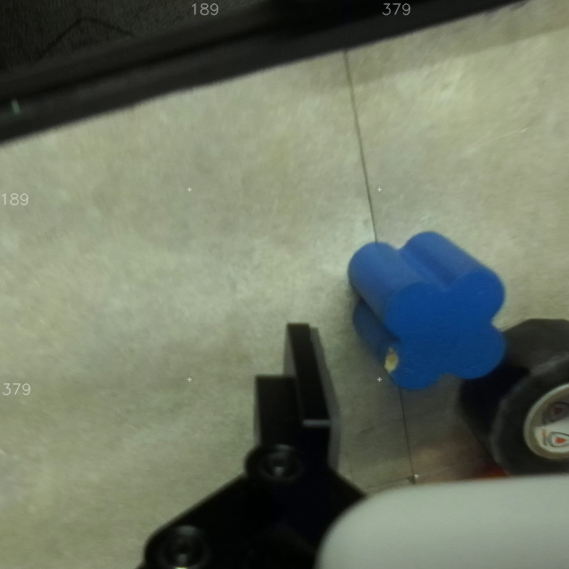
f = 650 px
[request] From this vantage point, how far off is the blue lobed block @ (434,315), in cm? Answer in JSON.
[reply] {"value_cm": 19.3}
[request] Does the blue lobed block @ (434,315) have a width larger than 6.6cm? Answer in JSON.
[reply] {"value": false}
